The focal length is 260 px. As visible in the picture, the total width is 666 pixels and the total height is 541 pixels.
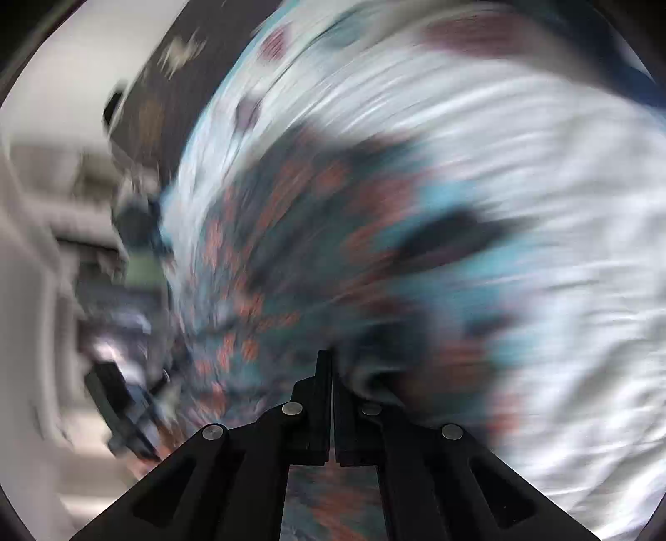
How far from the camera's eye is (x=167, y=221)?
31.29 inches

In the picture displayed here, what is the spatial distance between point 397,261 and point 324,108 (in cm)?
14.3

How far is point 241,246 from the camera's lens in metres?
0.200

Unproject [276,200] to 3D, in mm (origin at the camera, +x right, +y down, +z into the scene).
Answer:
(-41, -64, 171)

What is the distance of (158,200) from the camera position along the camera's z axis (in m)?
0.853

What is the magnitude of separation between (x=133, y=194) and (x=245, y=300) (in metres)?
1.097

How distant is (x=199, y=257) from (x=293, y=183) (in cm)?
18.8

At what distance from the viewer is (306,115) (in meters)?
0.175

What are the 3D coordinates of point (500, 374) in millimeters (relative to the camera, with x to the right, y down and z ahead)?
(53, 27, 67)

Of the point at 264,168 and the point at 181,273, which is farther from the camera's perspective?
the point at 181,273

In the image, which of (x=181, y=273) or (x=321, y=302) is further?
(x=181, y=273)

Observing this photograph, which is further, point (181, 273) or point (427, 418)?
point (181, 273)

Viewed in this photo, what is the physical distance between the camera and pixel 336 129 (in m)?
0.141

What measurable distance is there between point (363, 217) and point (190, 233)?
22.85 inches

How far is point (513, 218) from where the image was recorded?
0.068 meters

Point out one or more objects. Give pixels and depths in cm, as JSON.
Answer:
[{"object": "floral garment", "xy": [266, 258], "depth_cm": 16.9}]

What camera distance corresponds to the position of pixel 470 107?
0.082 metres

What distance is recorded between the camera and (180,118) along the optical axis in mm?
628
